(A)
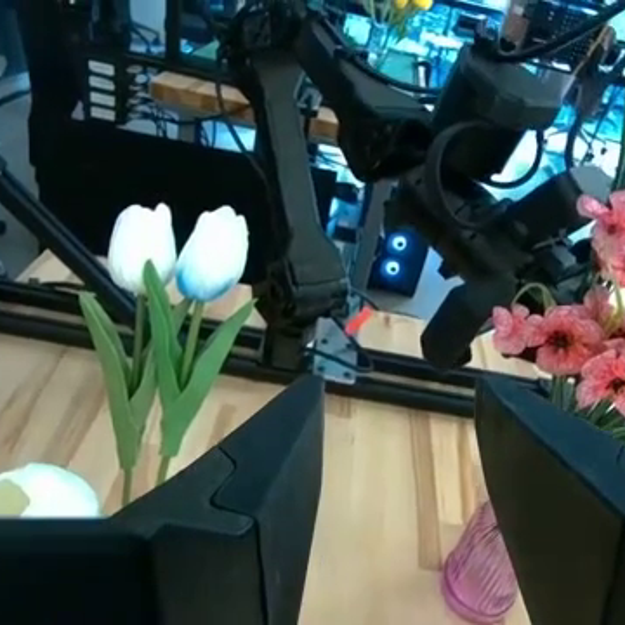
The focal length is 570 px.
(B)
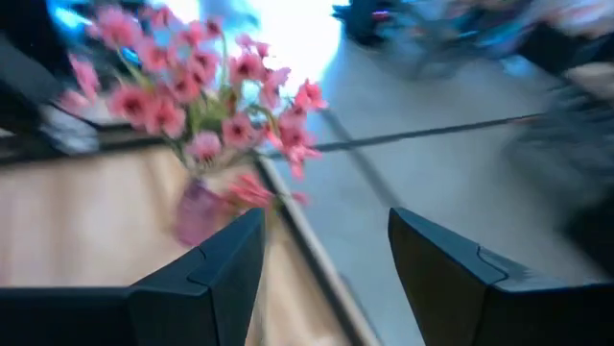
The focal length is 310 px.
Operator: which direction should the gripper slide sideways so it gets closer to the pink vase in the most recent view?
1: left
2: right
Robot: 1
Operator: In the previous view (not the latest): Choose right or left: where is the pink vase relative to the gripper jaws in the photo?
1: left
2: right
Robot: 2
